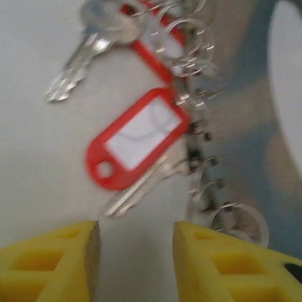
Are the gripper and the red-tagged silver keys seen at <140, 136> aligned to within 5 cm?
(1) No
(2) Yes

2

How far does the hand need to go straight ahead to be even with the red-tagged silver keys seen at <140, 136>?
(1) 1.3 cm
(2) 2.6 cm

2

